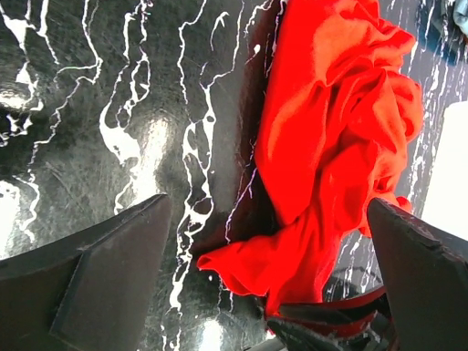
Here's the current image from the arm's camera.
The lateral move that lines the hand up with the red cloth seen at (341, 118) is 0.06 metres right.
The red cloth lies ahead of the gripper tips, along the gripper axis, by 0.13 metres.
